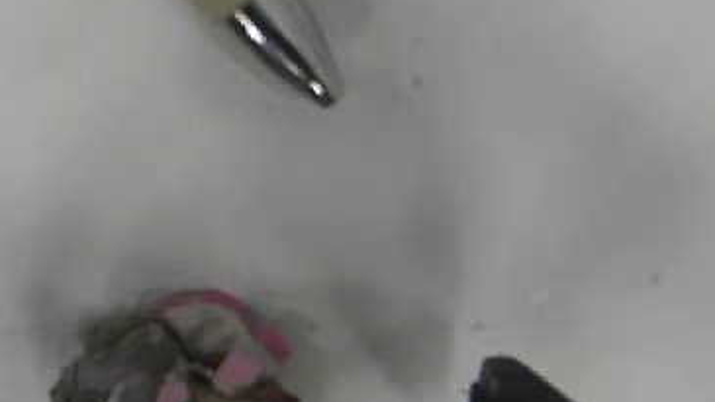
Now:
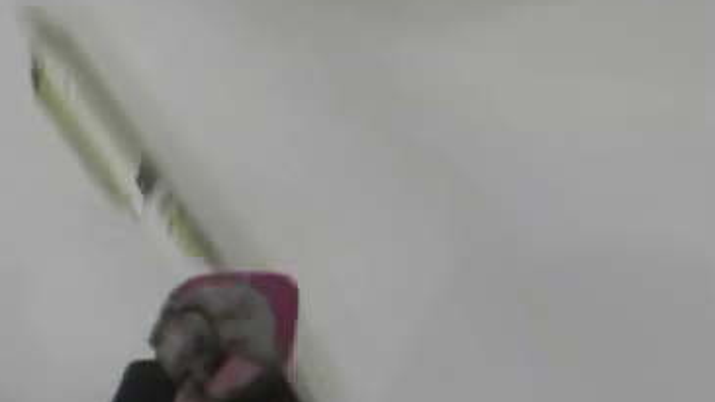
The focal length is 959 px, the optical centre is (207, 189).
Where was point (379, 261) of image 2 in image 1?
out of view
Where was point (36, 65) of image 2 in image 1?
out of view
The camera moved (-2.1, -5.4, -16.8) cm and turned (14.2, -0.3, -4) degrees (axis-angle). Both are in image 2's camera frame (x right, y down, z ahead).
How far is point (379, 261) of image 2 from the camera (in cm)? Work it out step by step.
Match in image 1: out of view, so can't triangulate
Estimated depth ≈ 27.7 cm
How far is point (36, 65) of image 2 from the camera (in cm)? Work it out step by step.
Match in image 1: out of view, so can't triangulate
Estimated depth ≈ 26.7 cm
